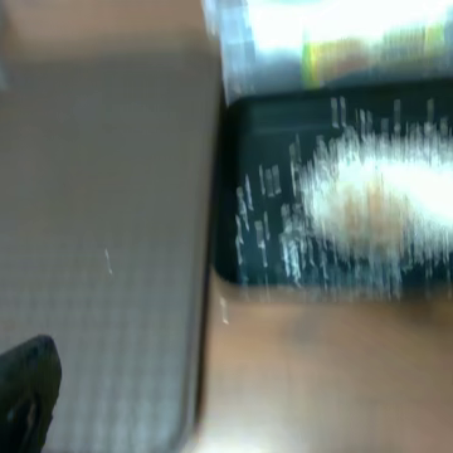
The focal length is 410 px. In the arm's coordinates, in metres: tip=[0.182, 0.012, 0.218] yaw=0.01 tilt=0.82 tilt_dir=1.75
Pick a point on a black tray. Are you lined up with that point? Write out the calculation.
Black tray: at (266, 120)
Where the gripper would land, going straight down: (310, 383)
Offset right in the image: about -0.032 m
Offset up in the image: about 0.231 m
Image right, in the arm's axes = (cos(yaw), sin(yaw)) = (cos(0.01), sin(0.01)) = (1.000, 0.010)
Image up, in the arm's axes = (-sin(yaw), cos(yaw)) = (-0.010, 1.000)
Move = offset right * image right + offset up * image up = -0.032 * (1.000, 0.010) + 0.231 * (-0.010, 1.000) = (-0.034, 0.231) m
New position = tip + move = (0.182, 0.012) + (-0.034, 0.231) = (0.148, 0.243) m
Distance to move = sqrt((-0.034)^2 + 0.231^2) = 0.233 m
Lined up (within 0.02 m)? 0.233 >= 0.02, so no
